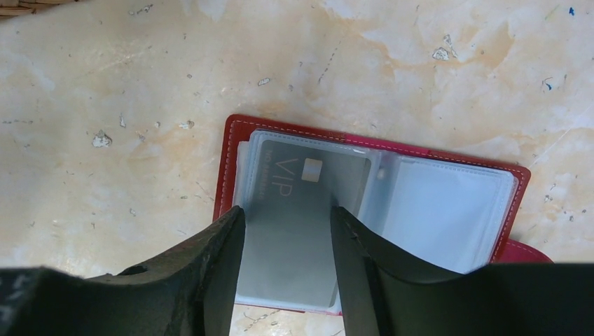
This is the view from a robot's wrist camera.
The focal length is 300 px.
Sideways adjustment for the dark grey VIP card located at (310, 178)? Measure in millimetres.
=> Right: 10 millimetres
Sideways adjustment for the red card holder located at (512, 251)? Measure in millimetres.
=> Right: 124 millimetres
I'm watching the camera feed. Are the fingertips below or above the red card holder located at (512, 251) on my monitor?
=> Above
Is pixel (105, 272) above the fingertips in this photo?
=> No
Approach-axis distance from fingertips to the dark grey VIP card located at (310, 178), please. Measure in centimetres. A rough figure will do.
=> 1 centimetre
